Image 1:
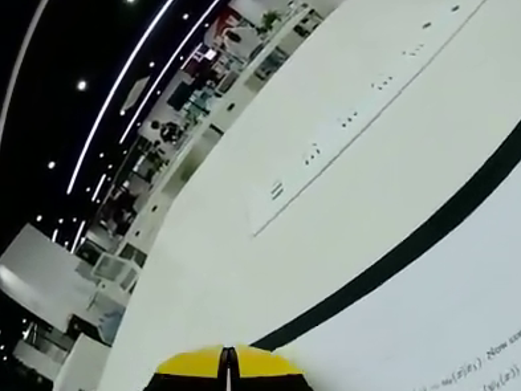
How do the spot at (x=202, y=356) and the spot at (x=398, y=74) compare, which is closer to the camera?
The spot at (x=202, y=356).
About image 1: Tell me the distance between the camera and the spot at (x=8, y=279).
2950 millimeters.
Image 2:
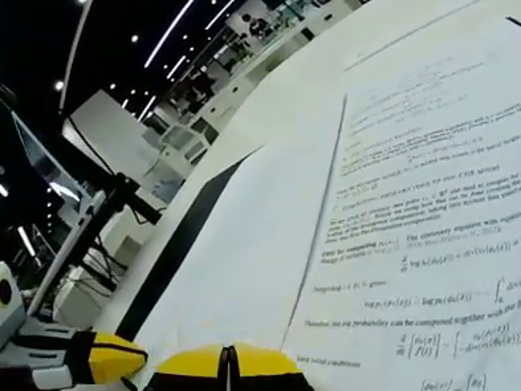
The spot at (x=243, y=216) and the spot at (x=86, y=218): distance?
320 millimeters.
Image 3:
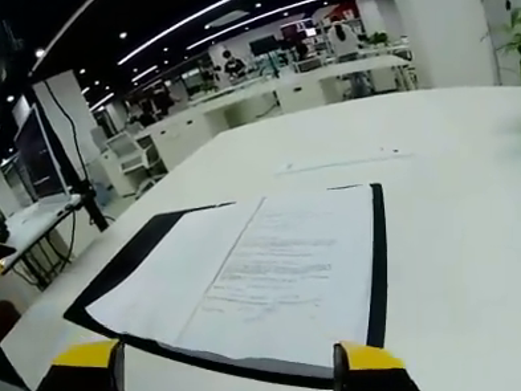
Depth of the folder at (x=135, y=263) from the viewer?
452 millimeters.
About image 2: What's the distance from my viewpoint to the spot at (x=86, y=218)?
408 millimeters.
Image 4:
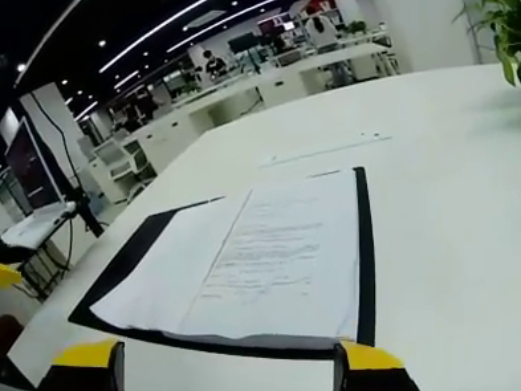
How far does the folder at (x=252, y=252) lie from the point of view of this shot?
349 millimeters.
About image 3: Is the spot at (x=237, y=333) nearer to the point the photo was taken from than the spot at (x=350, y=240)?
Yes.
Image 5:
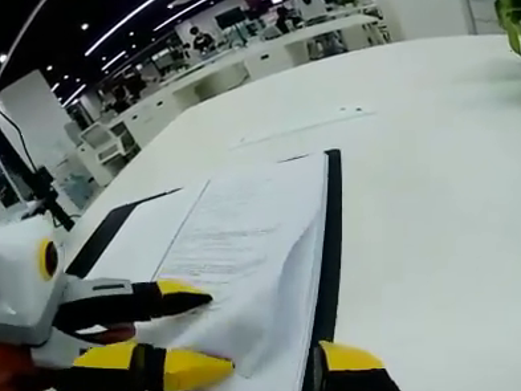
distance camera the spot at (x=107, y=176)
3265 millimeters.
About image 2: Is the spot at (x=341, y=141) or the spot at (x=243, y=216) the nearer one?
The spot at (x=341, y=141).
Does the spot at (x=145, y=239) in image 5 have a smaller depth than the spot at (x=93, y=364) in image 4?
No.
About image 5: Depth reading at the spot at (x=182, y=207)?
404 millimeters.
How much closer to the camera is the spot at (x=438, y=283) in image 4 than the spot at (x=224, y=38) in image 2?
4790 millimeters.
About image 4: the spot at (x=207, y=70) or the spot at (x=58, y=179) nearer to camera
The spot at (x=58, y=179).
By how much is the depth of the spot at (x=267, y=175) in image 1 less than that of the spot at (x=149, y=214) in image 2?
334 millimeters.
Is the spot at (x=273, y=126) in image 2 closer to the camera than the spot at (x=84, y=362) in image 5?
No.
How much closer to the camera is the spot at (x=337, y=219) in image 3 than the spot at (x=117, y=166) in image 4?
2788 millimeters.
